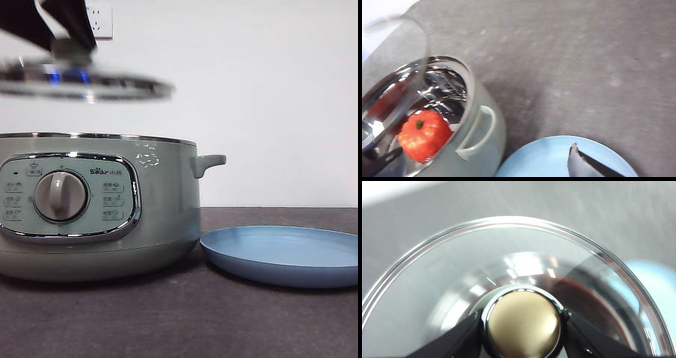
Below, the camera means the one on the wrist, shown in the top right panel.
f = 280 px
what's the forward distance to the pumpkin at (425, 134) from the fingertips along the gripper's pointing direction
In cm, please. 24.5 centimetres.
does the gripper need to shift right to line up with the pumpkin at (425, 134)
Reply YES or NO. NO.
